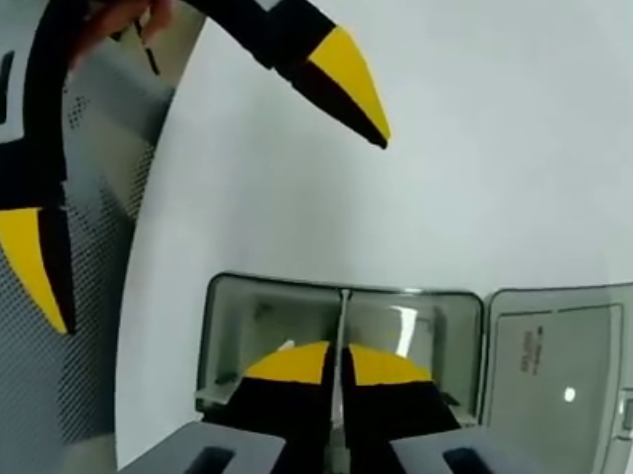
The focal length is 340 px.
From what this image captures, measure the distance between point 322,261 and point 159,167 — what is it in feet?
0.415

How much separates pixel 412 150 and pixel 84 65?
0.223 metres

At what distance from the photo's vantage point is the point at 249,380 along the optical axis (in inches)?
3.29

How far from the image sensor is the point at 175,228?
19.8cm

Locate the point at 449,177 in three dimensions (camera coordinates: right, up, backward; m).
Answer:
(0.079, 0.034, -0.189)

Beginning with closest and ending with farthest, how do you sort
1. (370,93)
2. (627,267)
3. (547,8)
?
(370,93) → (627,267) → (547,8)

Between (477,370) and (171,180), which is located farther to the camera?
(171,180)

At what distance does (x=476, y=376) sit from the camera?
4.97 inches

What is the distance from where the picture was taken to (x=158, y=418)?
16.9 centimetres

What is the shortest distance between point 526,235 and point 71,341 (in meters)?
0.316

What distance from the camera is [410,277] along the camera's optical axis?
0.177 meters

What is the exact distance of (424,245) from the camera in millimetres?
181

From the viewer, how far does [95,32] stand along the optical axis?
106mm

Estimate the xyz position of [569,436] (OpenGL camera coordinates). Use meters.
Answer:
(0.130, -0.114, -0.121)

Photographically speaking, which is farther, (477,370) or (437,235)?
(437,235)

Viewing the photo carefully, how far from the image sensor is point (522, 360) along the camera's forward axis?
0.134 m

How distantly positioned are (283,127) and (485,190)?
13.2cm
